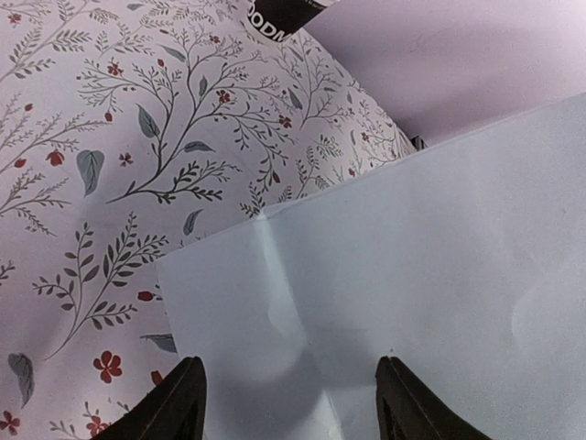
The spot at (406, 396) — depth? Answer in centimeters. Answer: approximately 7.0 centimetres
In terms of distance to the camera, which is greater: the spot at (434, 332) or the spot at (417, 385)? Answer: the spot at (434, 332)
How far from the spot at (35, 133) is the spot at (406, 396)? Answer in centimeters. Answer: approximately 23.5 centimetres
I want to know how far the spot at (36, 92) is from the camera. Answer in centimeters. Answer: approximately 15.7 centimetres
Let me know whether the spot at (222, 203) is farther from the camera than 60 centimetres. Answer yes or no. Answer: no
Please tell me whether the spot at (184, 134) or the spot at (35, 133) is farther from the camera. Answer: the spot at (184, 134)
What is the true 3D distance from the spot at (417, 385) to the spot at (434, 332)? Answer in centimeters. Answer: approximately 2.5 centimetres
